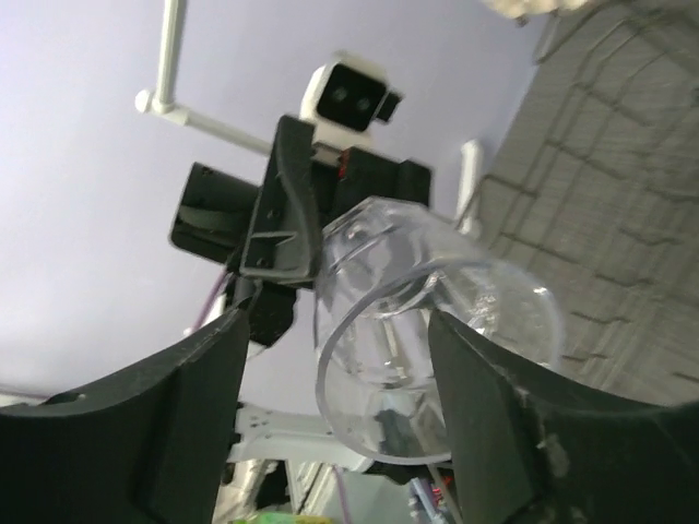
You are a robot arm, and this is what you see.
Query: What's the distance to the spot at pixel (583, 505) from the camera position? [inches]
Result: 2.3
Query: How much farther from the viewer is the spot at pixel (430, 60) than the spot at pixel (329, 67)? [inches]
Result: 18.8
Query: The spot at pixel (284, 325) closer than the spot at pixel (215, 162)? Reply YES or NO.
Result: YES
